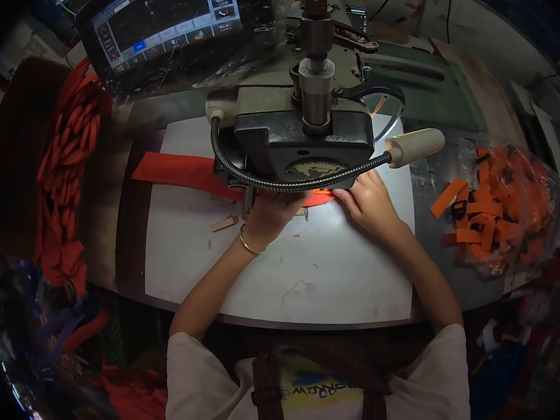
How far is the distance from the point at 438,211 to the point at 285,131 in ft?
1.163

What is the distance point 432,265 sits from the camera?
27.4 centimetres

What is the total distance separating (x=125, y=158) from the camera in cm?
46.1

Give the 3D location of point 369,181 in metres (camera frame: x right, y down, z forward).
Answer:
(0.136, -0.043, 0.306)

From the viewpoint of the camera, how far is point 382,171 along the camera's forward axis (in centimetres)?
36.0

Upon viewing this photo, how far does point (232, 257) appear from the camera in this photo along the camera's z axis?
1.073 ft

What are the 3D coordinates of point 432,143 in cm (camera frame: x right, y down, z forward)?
(13.1, -5.8, 14.6)

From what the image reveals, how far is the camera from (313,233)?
1.181 feet

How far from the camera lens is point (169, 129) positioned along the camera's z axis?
0.447 meters

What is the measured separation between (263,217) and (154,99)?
49.4 cm

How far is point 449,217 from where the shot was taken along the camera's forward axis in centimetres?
33.8

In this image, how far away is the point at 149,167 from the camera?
1.317 ft

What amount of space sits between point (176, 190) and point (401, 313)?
19.54 inches

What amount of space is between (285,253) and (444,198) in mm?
322

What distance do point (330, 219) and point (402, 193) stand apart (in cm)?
14.6

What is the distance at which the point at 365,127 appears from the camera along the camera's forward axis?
0.141m

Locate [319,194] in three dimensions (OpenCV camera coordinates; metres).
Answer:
(0.065, -0.025, 0.353)
